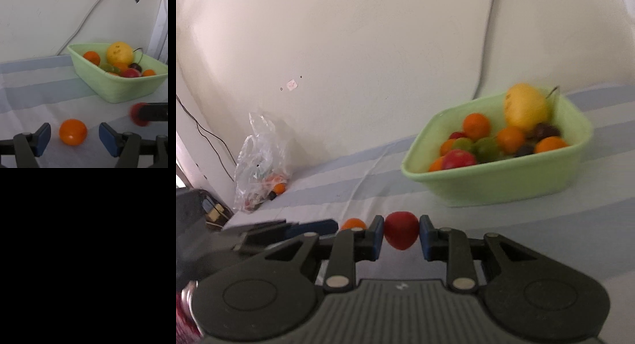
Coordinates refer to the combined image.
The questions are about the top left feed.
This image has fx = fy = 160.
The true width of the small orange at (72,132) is 0.030 metres.
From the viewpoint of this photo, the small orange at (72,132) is 0.154 metres away.
